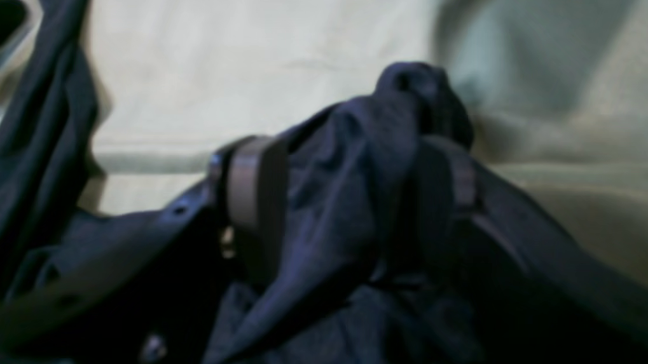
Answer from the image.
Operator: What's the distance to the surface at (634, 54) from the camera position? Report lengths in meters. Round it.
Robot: 0.16 metres
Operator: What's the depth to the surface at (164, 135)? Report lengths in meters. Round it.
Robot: 0.23 metres
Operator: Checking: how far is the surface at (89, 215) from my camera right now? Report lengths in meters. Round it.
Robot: 0.23 metres
